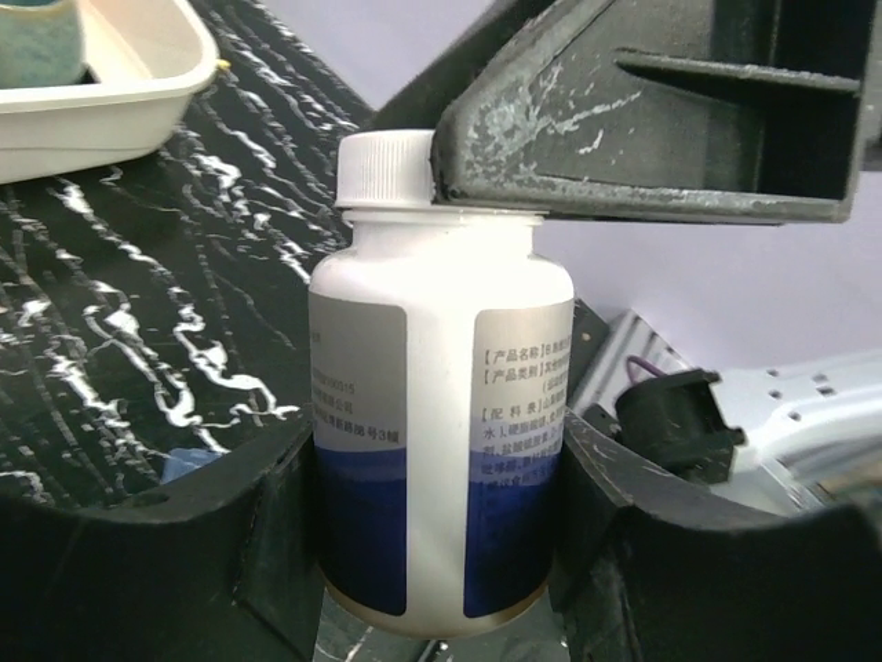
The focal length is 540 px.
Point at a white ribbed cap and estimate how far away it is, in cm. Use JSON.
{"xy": [383, 171], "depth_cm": 8.6}
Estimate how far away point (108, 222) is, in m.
0.390
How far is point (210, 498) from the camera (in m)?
0.075
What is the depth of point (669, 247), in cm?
64.7
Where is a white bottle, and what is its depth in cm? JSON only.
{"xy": [443, 323], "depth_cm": 8.4}
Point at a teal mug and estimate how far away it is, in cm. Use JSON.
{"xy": [42, 31], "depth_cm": 35.4}
